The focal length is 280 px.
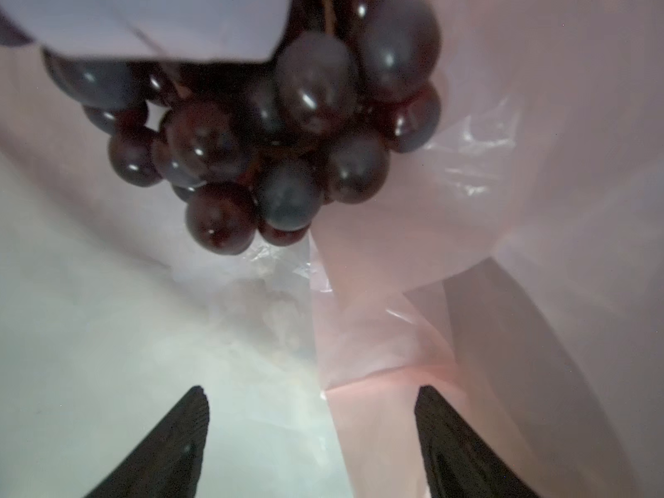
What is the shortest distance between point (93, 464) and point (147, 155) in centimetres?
19.5

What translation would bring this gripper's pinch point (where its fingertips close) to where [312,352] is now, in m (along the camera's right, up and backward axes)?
(-0.003, 0.001, -0.040)

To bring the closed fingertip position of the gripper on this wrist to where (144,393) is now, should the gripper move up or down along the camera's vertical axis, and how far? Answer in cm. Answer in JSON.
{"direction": "down", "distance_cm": 2.6}

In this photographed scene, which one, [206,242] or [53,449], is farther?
[53,449]

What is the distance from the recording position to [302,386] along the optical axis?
141 millimetres

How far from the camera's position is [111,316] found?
0.447 feet

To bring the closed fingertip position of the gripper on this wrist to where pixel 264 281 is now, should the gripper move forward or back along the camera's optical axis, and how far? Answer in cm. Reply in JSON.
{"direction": "forward", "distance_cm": 3.2}

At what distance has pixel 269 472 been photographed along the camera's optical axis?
15.8 centimetres

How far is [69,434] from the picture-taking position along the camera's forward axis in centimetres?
16.1

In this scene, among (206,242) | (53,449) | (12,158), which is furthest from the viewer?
(53,449)

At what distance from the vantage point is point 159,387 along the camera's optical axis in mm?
147

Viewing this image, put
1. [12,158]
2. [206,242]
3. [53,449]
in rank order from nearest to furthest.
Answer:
[206,242], [12,158], [53,449]

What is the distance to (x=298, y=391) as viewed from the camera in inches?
5.60

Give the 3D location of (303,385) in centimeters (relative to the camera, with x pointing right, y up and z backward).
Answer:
(-1.5, -6.4, -14.1)

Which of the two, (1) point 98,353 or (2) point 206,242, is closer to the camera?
(2) point 206,242

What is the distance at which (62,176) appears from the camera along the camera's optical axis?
117 mm

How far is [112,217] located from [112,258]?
19 millimetres

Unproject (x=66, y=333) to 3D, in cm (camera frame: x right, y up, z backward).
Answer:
(-14.1, -4.2, -14.1)

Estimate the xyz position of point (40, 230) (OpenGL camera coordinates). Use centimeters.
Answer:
(-14.0, 0.8, -12.5)

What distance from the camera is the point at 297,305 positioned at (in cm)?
12.9

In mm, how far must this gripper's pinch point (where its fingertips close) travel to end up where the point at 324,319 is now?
39

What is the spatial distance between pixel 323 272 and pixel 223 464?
0.413 ft

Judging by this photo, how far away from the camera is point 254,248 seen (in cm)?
12.3

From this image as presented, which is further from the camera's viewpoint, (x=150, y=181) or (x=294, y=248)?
(x=294, y=248)

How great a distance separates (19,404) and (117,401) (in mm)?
66

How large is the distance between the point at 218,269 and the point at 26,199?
0.095 m

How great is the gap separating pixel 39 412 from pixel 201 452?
152 mm
